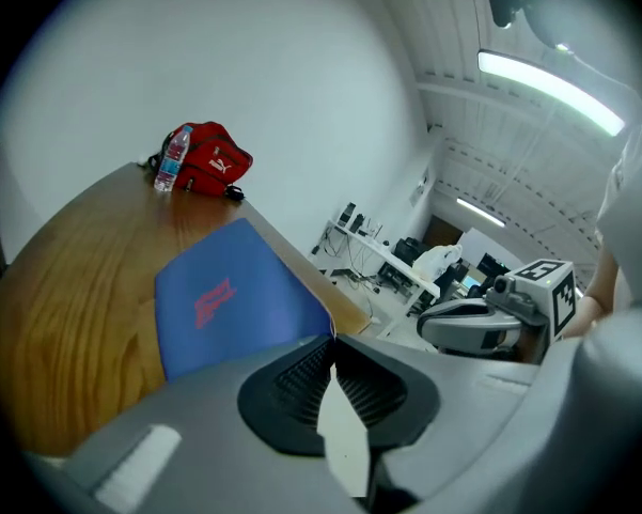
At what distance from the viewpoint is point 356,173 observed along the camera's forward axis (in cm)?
142.9

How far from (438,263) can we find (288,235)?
4.201 feet

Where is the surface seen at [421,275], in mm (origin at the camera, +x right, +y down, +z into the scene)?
(852, 153, 1228)

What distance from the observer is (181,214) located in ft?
1.072

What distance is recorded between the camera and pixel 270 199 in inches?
40.61

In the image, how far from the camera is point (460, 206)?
11.857 ft

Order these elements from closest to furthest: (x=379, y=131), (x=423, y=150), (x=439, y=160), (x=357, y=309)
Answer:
(x=357, y=309), (x=379, y=131), (x=423, y=150), (x=439, y=160)

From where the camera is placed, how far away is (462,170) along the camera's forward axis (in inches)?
95.58

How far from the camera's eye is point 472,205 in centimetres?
263.9

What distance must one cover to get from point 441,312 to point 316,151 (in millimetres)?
1213

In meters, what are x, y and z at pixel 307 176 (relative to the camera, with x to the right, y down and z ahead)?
(-0.104, -0.588, 1.113)

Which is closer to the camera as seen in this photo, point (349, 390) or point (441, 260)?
point (349, 390)

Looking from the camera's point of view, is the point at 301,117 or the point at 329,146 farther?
the point at 329,146

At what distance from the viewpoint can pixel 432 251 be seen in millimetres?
1257

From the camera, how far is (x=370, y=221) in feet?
7.065

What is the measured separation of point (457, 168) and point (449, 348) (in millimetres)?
4054

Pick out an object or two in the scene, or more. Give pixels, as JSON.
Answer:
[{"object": "blue cover", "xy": [232, 298]}]

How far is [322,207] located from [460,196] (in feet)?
14.013
